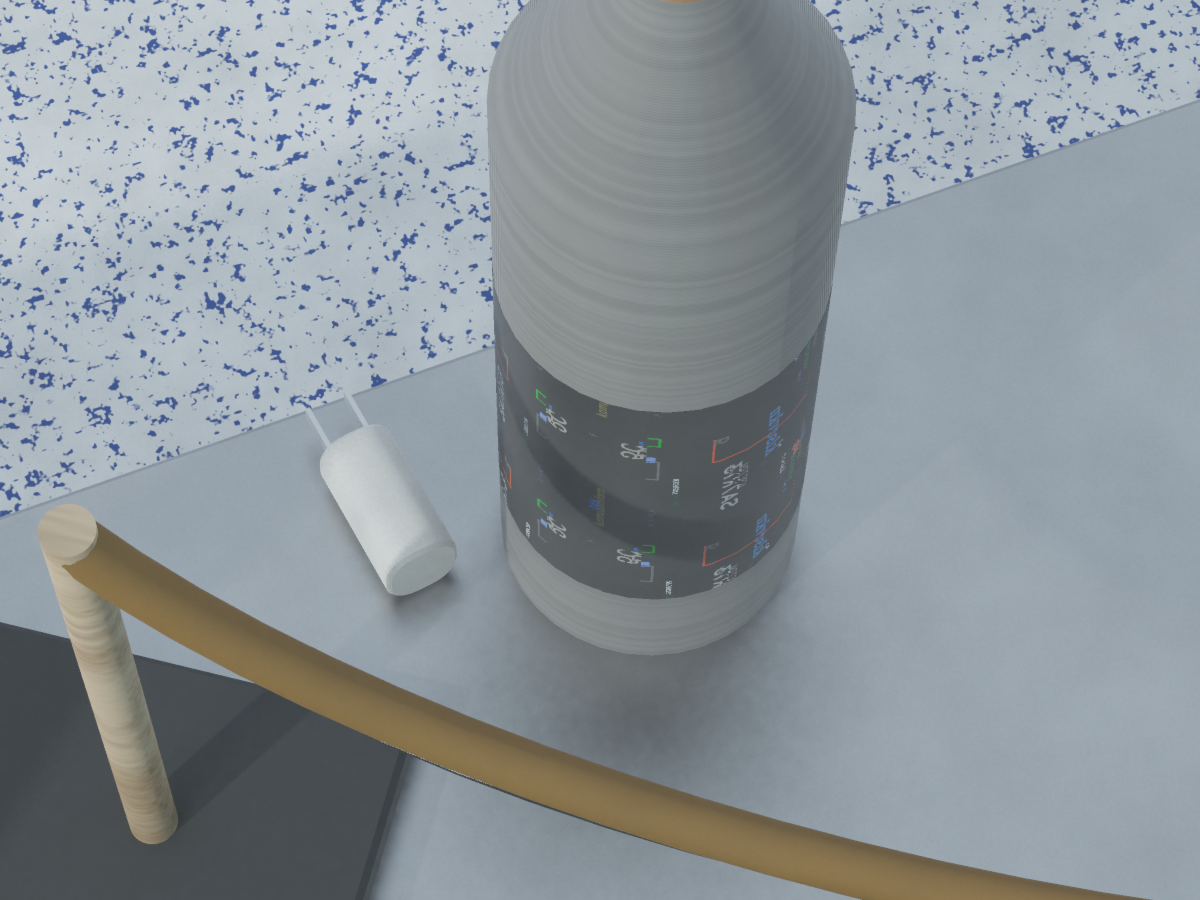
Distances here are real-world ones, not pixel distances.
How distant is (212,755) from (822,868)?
20.5 centimetres

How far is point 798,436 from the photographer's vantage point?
0.929 meters

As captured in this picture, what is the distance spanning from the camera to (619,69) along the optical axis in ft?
2.542

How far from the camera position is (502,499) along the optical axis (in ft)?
3.261

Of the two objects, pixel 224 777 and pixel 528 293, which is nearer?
pixel 528 293

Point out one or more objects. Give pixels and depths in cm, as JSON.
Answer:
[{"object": "charger", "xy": [385, 505], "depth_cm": 100.0}]

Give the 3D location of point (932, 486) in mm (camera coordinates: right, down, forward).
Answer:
(100, 11, 1033)

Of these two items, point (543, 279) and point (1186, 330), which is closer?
point (543, 279)

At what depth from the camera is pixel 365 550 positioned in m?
1.009

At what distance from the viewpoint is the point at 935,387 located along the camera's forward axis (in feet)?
3.439

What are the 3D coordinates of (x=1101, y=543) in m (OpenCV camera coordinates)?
(0.149, 0.028, 1.025)

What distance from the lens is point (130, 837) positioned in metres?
0.965

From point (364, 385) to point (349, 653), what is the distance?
2.509 feet

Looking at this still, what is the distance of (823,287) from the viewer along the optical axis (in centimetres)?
86.2

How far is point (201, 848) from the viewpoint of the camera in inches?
37.93

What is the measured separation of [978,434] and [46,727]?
29.1cm

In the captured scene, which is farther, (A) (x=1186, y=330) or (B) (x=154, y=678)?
(A) (x=1186, y=330)

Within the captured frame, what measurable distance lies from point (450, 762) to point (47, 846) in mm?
168
